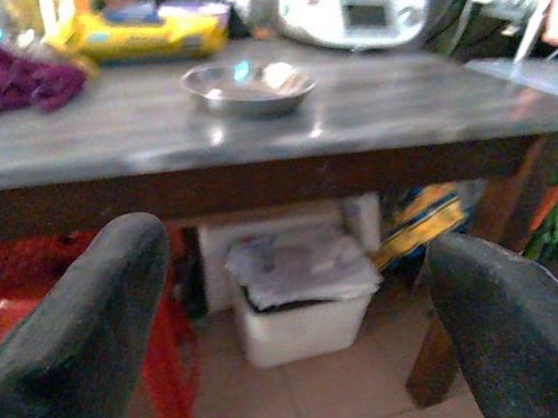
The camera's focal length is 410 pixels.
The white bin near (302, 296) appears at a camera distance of 0.836 m.
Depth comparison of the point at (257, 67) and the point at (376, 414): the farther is the point at (376, 414).
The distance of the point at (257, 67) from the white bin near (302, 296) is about 0.481 m.
